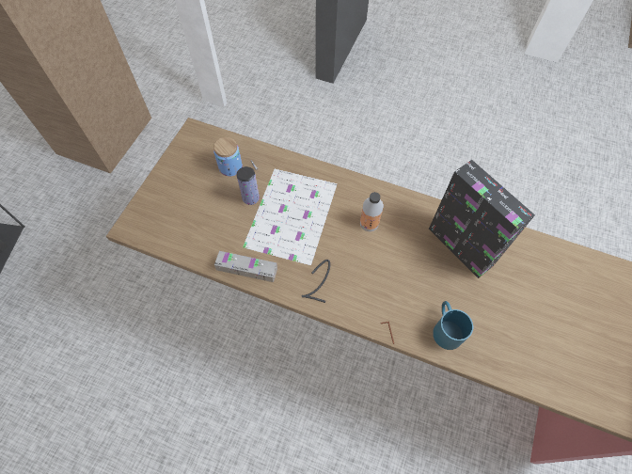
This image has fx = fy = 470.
camera range to the mug at x=453, y=327 ... 1.27m
point x=486, y=266–the mug at x=453, y=327 distance ... 0.19m
spatial distance the jar at x=228, y=156 to the box at x=245, y=266 ... 0.35m
point x=529, y=199 to point x=566, y=450 dist ... 1.20m
the jar at x=228, y=156 camera distance ... 1.41m
